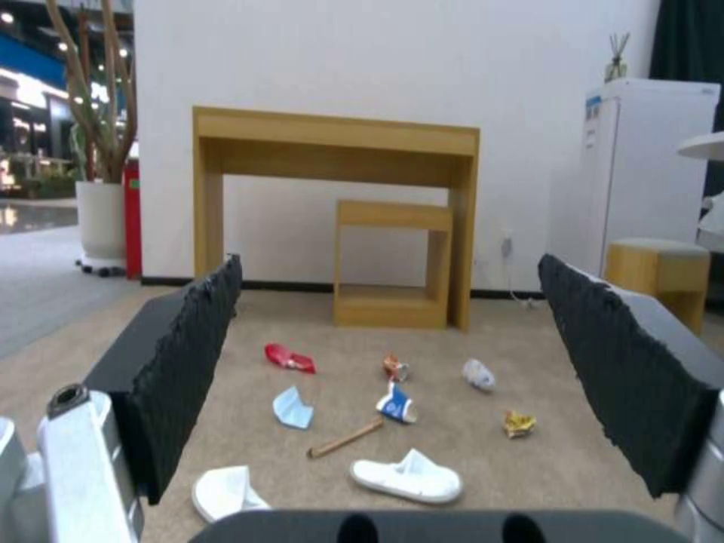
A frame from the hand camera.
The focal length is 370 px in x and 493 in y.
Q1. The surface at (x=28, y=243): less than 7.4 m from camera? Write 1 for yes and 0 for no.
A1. 1

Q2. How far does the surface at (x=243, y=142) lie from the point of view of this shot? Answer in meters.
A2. roughly 1.80 m

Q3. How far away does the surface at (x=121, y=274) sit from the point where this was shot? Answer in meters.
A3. roughly 2.41 m

